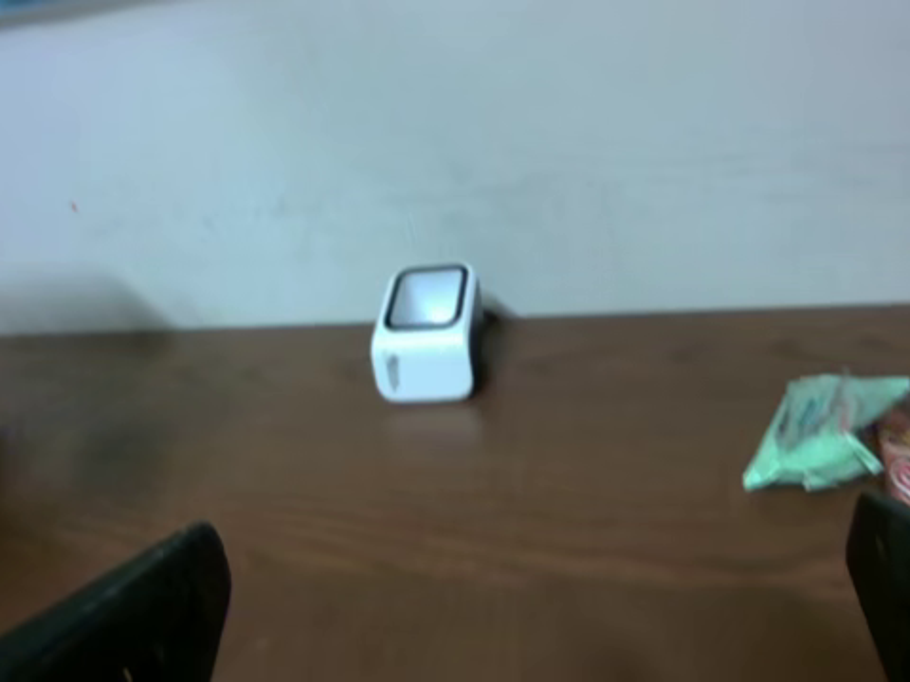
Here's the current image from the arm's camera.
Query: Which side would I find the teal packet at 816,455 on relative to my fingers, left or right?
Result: right
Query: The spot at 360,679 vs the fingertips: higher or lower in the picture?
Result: lower
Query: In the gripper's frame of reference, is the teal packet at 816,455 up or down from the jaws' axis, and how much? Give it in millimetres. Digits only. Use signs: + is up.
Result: -154
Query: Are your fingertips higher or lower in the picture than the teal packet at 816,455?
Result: lower
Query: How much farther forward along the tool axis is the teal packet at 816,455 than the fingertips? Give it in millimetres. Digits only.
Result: 247
